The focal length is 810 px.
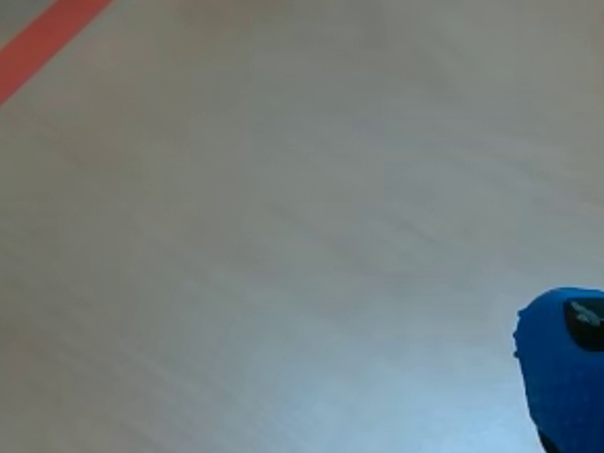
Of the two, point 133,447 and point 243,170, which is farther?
point 243,170

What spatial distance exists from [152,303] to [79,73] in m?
0.12

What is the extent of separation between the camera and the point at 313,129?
1.240 feet

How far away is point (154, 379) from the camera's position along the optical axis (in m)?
0.30

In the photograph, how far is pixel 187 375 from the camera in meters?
0.30

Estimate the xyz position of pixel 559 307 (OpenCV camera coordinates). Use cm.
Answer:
(3.2, 1.0, 10.1)

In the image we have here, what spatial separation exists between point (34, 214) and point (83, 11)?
11.4 centimetres

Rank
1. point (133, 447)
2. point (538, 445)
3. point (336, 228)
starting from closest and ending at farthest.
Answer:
point (133, 447) → point (538, 445) → point (336, 228)

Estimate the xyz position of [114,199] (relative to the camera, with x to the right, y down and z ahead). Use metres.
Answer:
(-0.079, -0.011, 0.340)

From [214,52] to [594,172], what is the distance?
7.48 inches

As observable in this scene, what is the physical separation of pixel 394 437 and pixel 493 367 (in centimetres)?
5.4

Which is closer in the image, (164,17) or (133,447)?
(133,447)

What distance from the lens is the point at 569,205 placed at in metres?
0.38

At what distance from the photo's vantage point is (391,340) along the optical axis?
1.079 ft

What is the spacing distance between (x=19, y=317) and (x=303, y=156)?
0.14 m

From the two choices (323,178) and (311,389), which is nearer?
(311,389)

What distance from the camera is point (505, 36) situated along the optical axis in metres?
0.43

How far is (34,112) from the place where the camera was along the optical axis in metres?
0.35

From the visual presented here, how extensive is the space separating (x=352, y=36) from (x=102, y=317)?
7.64 inches

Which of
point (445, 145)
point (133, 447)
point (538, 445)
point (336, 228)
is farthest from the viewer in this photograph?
point (445, 145)

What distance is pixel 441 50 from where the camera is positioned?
41.9 centimetres

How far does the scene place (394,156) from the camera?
14.90 inches

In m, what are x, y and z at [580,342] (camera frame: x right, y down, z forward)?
(0.032, 0.014, 0.095)
